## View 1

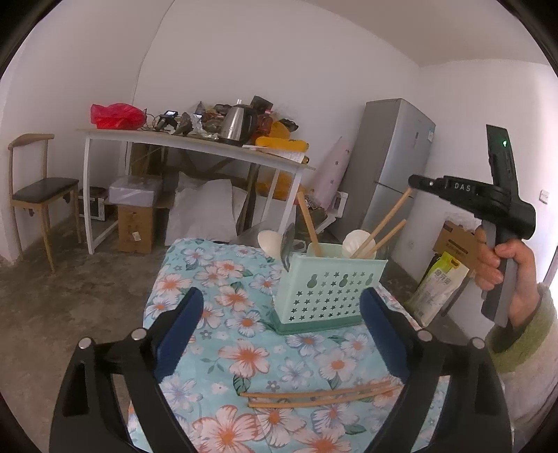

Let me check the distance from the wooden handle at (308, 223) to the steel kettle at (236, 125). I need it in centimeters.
81.6

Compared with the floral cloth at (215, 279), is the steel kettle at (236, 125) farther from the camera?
yes

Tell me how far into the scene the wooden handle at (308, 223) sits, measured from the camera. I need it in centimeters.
34.6

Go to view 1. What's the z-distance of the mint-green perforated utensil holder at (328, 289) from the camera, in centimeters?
31.8

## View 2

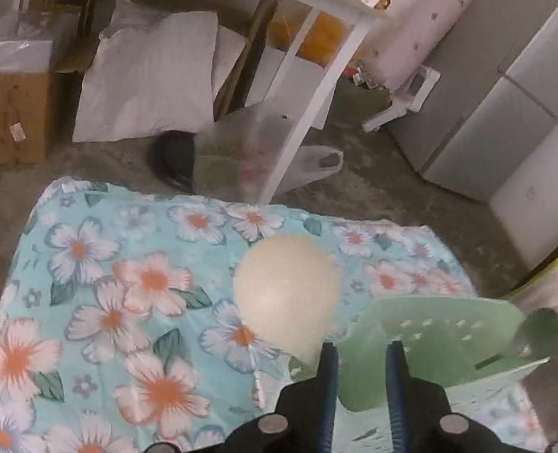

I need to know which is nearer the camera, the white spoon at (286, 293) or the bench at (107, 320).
white spoon

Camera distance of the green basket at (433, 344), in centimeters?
21.8

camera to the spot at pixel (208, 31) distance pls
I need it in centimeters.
110.5

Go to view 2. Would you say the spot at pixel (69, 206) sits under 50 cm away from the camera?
yes

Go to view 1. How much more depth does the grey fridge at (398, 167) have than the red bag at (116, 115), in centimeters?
105.1

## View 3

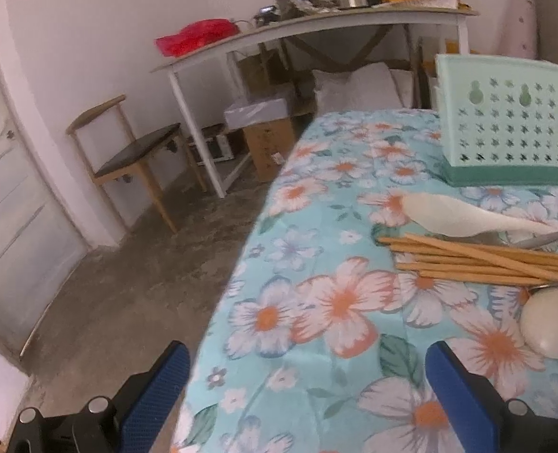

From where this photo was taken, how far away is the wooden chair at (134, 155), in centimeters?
114.7

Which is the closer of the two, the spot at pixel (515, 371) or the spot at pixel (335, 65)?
spot at pixel (515, 371)

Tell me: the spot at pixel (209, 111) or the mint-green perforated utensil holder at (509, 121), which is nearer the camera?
mint-green perforated utensil holder at (509, 121)

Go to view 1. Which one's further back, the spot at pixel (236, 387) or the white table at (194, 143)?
white table at (194, 143)

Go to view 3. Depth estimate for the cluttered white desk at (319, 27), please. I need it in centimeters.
77.1

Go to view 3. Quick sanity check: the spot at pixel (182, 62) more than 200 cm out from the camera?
no

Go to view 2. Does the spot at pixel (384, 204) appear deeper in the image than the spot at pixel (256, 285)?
yes

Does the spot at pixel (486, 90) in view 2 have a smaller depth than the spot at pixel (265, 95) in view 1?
yes

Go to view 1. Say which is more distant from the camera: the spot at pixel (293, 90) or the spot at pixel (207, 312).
spot at pixel (293, 90)

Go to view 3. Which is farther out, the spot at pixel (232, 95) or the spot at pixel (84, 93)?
spot at pixel (232, 95)

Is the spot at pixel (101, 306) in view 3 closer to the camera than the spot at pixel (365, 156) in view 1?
yes

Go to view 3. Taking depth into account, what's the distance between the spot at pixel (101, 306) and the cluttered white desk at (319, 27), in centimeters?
133.3

